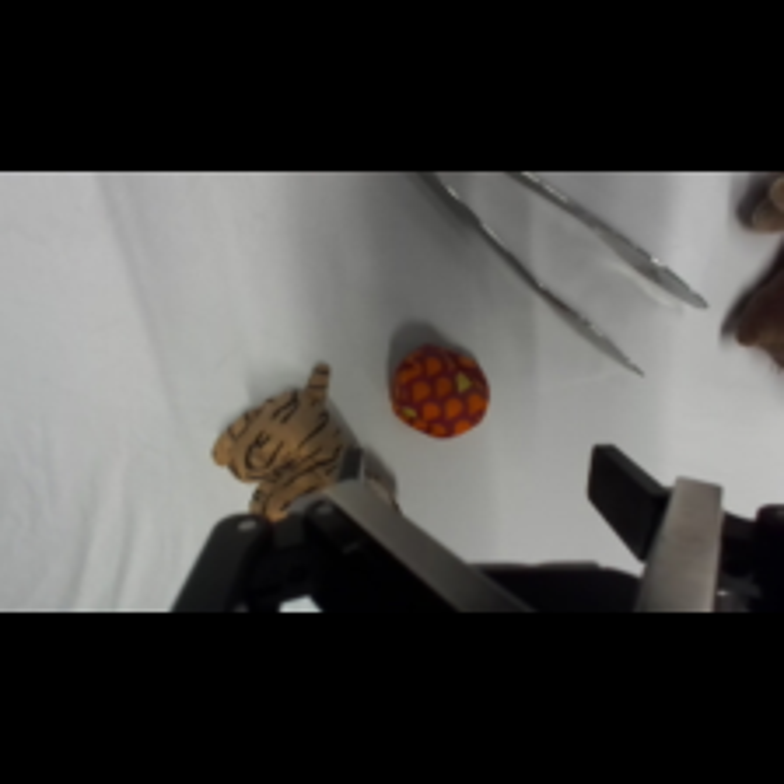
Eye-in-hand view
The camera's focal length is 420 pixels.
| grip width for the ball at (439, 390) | 6.5 centimeters |
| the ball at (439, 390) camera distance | 27.2 centimeters |
